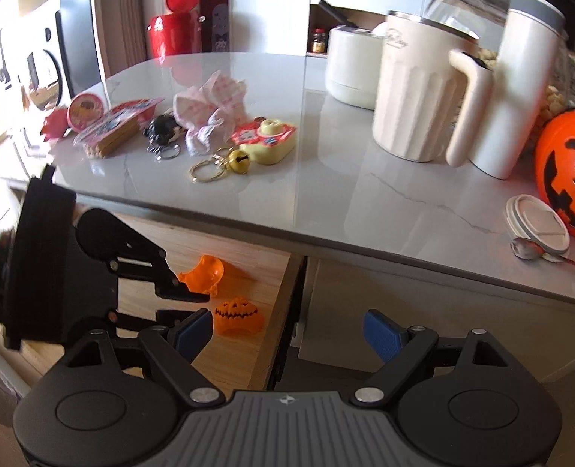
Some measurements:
Q1. Which is closer to where the photo was taken from, pixel (180, 81) or pixel (96, 109)?
A1. pixel (96, 109)

Q2. Kindly provide the distance between pixel (118, 54) and pixel (180, 81). In cm, please. Roughly is fine. Digits only.
A2. 132

Q3. So how far is pixel (379, 17) from pixel (196, 278), in cm? Roughly is fine. Digits only.
A3. 182

Q4. Do you think pixel (118, 54) or pixel (377, 75) is closer to the camera?
A4. pixel (377, 75)

Q5. Range to pixel (196, 278), in cm? Roughly is fine. Digits only.
A5. 32

Q6. Depth to pixel (379, 17), please. In cm, please. Roughly is fine. Digits only.
A6. 127

Q7. How far away from the viewer does pixel (430, 173) sit, in cm? Roughly is fine. Digits only.
A7. 24

